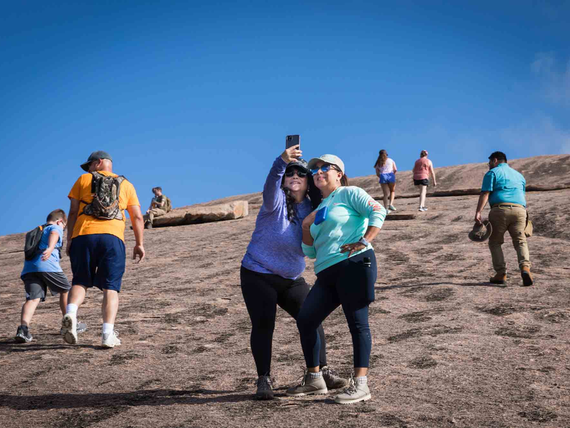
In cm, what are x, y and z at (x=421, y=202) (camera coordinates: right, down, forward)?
(401, -35, 1668)

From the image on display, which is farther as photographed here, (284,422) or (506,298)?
(506,298)

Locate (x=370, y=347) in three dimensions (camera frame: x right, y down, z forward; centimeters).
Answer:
(57, 89, 379)

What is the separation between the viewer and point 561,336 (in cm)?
549

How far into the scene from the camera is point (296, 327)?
6.92 m

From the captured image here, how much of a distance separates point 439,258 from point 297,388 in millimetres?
7145

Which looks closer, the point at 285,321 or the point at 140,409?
the point at 140,409

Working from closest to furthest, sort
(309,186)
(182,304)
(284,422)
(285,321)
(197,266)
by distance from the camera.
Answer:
(284,422), (309,186), (285,321), (182,304), (197,266)

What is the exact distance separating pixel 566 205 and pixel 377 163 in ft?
16.2

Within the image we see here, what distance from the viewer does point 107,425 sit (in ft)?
12.2

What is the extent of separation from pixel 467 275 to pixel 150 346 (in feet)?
17.6

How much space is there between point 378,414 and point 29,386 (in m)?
3.02

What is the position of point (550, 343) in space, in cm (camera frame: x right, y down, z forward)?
(249, 121, 528)

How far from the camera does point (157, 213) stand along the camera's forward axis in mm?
20189

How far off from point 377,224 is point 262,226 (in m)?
0.89

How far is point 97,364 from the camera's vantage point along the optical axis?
18.0 feet

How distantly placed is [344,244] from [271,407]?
1.23 metres

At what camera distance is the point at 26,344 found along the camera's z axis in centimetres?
652

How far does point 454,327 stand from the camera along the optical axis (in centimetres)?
606

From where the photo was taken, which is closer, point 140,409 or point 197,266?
point 140,409

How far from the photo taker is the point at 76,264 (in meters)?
5.72

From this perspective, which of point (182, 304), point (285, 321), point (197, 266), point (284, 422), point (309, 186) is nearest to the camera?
point (284, 422)

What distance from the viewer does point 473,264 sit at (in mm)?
9989
